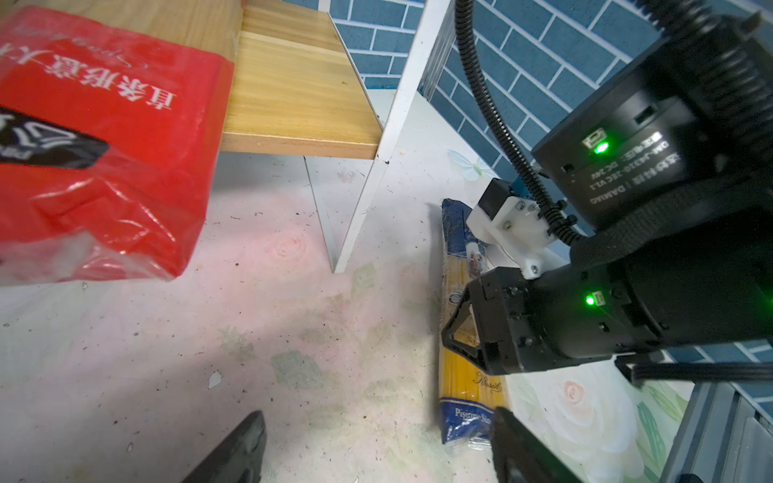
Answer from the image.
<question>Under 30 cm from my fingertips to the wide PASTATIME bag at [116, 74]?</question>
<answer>Yes</answer>
